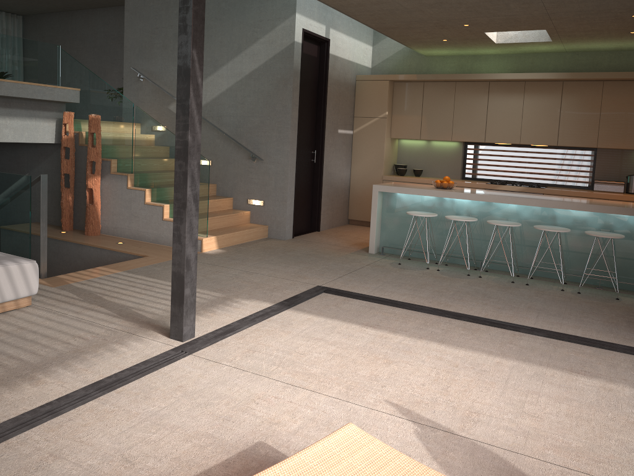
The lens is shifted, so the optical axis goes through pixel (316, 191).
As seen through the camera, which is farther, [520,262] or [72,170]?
[72,170]

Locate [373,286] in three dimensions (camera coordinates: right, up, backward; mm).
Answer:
(569, -950, -5499)

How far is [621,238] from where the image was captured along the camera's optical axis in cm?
590

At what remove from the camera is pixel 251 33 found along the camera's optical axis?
7837 mm

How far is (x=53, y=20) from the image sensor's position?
13.9m

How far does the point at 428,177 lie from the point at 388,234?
2.45m

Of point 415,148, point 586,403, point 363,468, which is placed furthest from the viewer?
point 415,148

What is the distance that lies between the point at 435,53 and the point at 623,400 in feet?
22.1

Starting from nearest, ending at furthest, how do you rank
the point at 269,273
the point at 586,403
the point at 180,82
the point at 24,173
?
the point at 586,403, the point at 180,82, the point at 269,273, the point at 24,173

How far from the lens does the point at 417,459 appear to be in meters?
2.55

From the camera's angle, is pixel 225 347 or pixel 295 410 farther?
pixel 225 347

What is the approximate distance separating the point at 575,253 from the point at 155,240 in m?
5.05

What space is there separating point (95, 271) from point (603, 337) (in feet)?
15.3

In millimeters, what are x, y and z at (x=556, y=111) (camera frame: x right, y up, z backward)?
(3522, 1178, -8052)

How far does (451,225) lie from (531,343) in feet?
7.52

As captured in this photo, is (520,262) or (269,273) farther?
(520,262)

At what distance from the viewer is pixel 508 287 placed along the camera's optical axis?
575cm

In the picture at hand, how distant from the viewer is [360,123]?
9.33 metres

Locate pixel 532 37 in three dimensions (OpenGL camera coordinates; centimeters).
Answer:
(301, 216, -764)

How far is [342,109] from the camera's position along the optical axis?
8.96 m

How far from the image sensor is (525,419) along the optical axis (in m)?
2.98

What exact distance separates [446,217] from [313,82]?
3194mm

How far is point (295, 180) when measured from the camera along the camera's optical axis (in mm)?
7847
